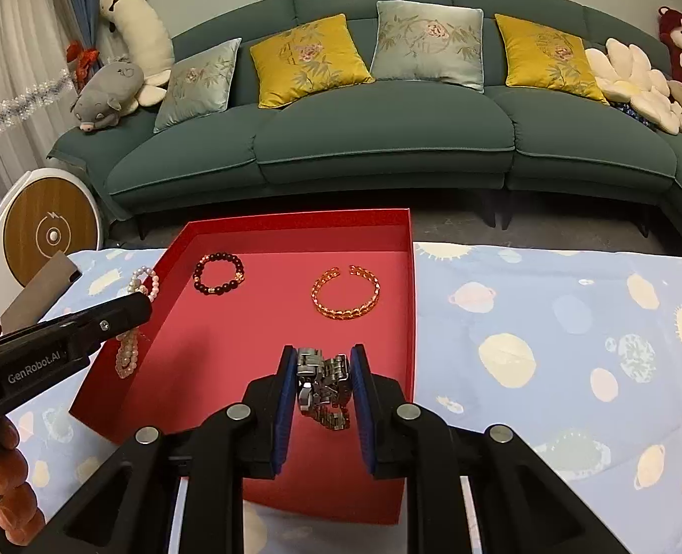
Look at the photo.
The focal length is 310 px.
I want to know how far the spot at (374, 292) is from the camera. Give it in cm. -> 25.6
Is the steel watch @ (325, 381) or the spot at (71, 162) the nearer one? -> steel watch @ (325, 381)
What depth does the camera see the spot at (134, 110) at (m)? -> 0.995
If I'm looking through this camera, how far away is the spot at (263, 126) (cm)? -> 80.3
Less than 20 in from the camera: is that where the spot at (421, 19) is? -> no
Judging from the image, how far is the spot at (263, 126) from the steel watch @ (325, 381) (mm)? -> 871
